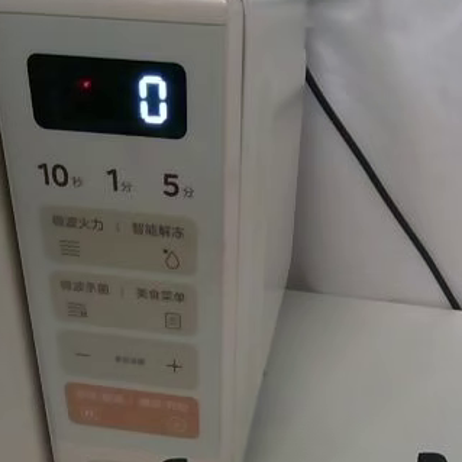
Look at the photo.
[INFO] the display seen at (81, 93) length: 5 centimetres
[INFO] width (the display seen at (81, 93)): 2 centimetres
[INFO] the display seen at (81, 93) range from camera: 18 centimetres
